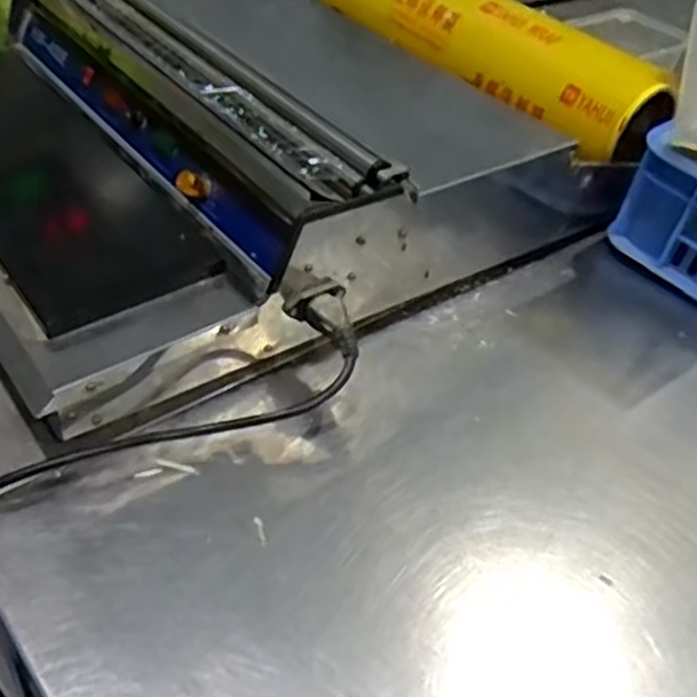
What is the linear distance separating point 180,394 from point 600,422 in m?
0.29

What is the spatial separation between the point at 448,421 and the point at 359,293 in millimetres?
109

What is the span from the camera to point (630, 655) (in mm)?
431

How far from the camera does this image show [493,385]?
57.3 cm

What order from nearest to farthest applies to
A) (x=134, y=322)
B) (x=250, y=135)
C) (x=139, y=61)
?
(x=134, y=322), (x=250, y=135), (x=139, y=61)

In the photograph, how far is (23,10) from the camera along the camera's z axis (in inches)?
28.48

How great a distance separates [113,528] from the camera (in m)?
0.44

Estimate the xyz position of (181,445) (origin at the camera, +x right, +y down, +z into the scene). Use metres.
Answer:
(-0.105, 0.061, 0.488)

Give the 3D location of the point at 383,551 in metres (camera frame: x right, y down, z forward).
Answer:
(0.020, 0.117, 0.458)

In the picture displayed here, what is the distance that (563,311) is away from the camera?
64.6 centimetres

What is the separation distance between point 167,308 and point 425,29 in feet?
1.47

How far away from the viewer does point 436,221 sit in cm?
56.9

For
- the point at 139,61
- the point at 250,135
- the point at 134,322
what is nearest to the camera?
the point at 134,322

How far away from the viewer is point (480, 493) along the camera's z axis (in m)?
0.50

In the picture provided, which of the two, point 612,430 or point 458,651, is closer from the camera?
point 458,651

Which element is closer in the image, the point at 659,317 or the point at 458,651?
the point at 458,651

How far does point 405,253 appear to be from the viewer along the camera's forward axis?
569mm

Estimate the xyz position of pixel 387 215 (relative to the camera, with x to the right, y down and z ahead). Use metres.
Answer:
(0.026, -0.089, 0.531)

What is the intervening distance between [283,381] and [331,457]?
0.08 meters

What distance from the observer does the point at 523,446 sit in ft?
1.75

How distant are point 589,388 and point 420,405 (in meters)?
0.13

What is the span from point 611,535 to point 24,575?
0.34 meters

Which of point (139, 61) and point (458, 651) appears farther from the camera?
point (139, 61)
